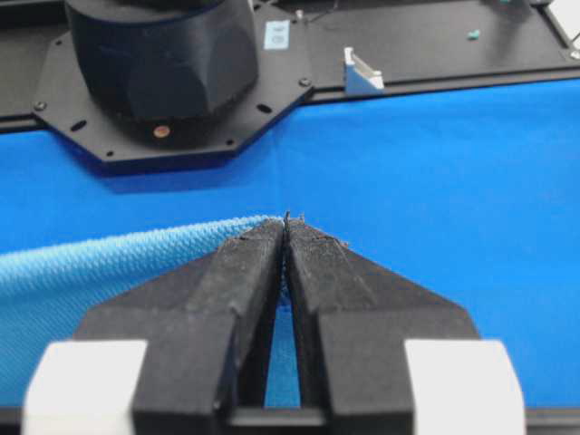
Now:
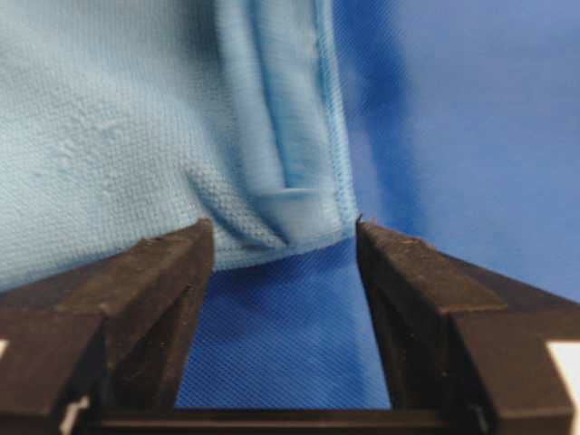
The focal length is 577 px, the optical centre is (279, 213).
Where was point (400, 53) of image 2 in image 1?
out of view
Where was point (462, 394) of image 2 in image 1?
on the gripper
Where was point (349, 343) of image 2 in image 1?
out of view
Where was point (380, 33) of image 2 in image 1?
out of view
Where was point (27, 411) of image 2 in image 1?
on the gripper
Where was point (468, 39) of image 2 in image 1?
out of view
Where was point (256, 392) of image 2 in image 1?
out of view
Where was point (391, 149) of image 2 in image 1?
out of view
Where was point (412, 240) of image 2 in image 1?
on the gripper
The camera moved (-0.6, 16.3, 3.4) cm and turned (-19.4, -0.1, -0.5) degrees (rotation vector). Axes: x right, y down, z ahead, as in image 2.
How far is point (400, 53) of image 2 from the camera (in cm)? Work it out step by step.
Same point in image 1: out of view, so can't triangulate
Depth by eye ≈ 22.4 cm
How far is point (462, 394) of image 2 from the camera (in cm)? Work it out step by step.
Same point in image 1: it moves with the camera, so can't triangulate
Depth by eye ≈ 8.8 cm
